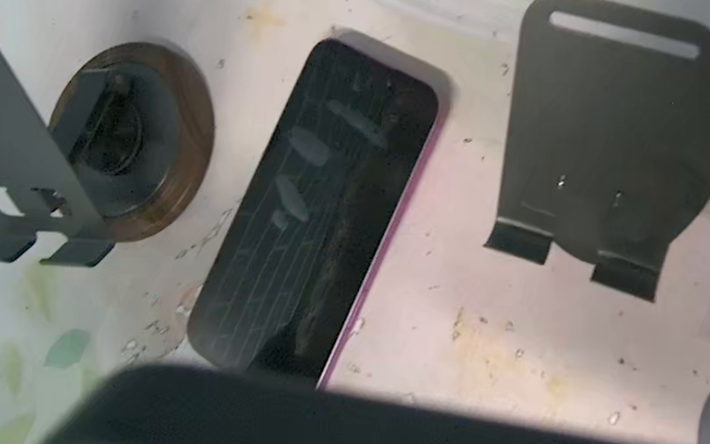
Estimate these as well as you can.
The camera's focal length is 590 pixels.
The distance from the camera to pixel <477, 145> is 25 cm.
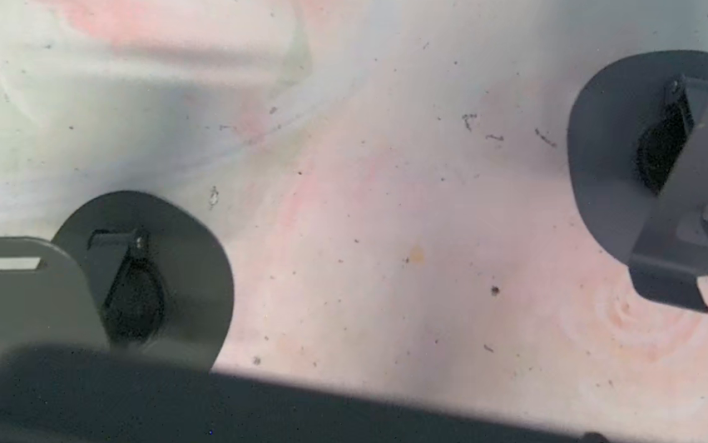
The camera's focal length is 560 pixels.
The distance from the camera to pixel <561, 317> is 22 cm.
